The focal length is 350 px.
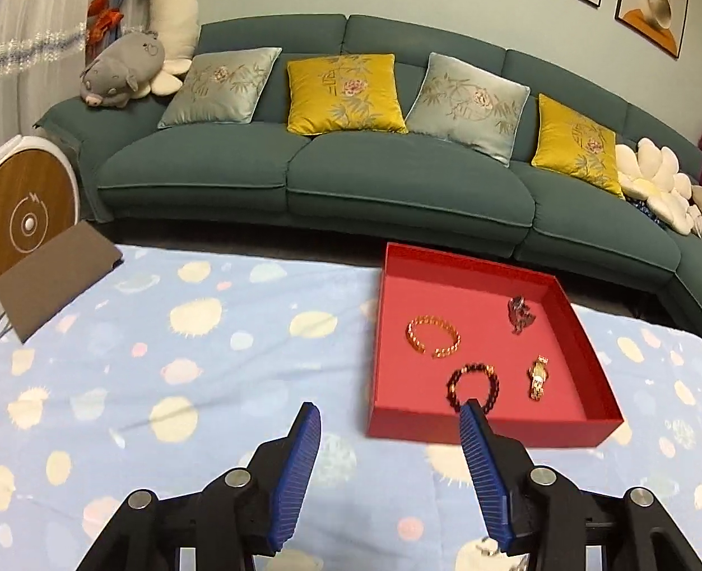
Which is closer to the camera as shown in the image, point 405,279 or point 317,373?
point 317,373

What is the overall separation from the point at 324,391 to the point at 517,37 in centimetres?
173.0

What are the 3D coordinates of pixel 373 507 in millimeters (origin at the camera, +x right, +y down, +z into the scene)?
(13, 162, 218)

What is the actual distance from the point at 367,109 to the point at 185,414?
1.139m

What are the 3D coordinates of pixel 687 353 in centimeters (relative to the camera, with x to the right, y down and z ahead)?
(58.7, 9.9, 38.6)

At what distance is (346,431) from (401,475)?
6.0 cm

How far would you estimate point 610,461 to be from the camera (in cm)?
24.2

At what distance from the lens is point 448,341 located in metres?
0.368

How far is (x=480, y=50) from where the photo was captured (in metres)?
1.204

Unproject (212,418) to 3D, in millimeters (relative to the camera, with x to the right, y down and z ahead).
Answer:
(-122, 110, 267)

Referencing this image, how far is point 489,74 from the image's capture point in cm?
111.3

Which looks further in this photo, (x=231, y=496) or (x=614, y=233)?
(x=614, y=233)

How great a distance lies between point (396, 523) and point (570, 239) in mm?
965

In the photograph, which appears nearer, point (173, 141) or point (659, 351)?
point (659, 351)

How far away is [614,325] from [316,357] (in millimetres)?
452

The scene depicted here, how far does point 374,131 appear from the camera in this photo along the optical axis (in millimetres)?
1138

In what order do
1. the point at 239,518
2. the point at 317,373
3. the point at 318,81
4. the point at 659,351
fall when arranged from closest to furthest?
the point at 239,518
the point at 317,373
the point at 659,351
the point at 318,81

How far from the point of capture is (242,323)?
36.3 centimetres

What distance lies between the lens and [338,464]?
24.7 centimetres

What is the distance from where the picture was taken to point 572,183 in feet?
3.364

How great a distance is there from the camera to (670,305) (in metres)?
0.896

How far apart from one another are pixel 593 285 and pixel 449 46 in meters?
1.226

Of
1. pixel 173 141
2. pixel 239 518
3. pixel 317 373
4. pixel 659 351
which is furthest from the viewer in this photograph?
pixel 173 141
